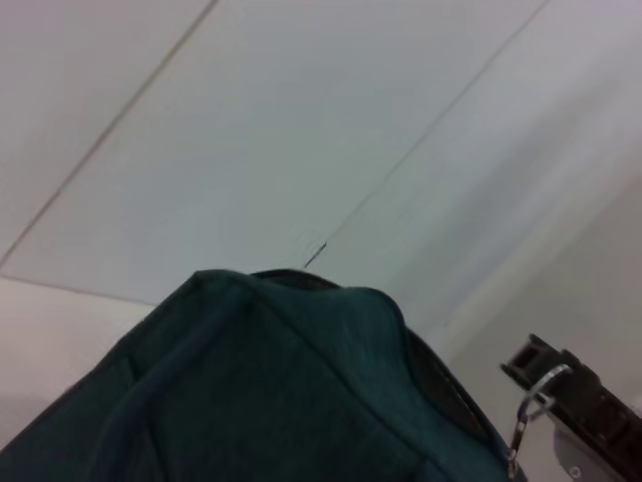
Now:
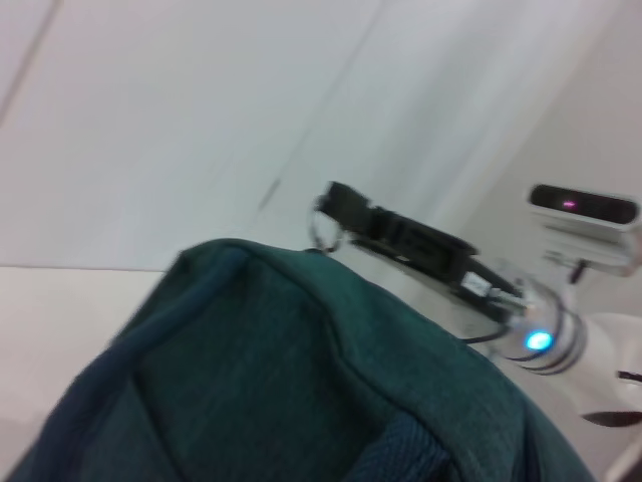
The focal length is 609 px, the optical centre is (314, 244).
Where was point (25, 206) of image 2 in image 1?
[82, 232]
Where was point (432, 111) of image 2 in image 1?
[477, 199]
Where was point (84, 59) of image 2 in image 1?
[165, 109]
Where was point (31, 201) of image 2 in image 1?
[88, 229]
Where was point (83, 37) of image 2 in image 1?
[168, 89]
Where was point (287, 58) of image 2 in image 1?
[347, 132]
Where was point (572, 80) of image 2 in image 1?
[619, 189]
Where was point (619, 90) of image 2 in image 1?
out of view
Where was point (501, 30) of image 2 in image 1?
[555, 133]
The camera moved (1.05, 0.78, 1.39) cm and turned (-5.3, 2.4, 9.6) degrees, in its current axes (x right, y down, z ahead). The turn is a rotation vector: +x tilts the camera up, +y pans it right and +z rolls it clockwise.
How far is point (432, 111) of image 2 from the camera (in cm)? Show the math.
In image 1: (477, 199)
Lens distortion: small
Corrected for the turn = (477, 199) rotated by (5.3, -2.4, -9.6) degrees = (438, 118)
Disparity in y = 118 − 111 = 7 px, too small to triangulate
Estimated depth ≈ 101.3 cm
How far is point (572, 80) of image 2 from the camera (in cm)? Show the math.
In image 1: (619, 189)
Lens distortion: small
Corrected for the turn = (619, 189) rotated by (5.3, -2.4, -9.6) degrees = (575, 85)
Disparity in y = 85 − 80 = 5 px, too small to triangulate
Estimated depth ≈ 168.6 cm
